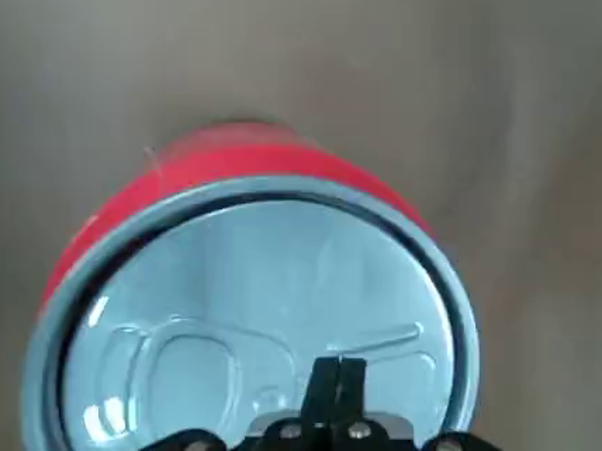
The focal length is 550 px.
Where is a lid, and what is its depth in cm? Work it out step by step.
Location: (204, 333)
Edges: (68, 344), (449, 310)
Apparent size = √((449 − 68)² + (344 − 310)²) = 383 px
Actual size ≈ 12.1 cm
Distance from the camera = focal length × actual size / apparent size = 550 × 12.1 / 383 = 17.4 cm
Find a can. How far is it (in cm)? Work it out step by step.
Location: (253, 256)
Edges: (39, 318), (451, 267)
Apparent size = √((451 − 39)² + (318 − 267)²) = 415 px
Actual size ≈ 12.9 cm
Distance from the camera = focal length × actual size / apparent size = 550 × 12.9 / 415 = 17.1 cm
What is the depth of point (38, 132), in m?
0.35
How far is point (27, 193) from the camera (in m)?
0.35
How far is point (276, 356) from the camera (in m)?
0.18
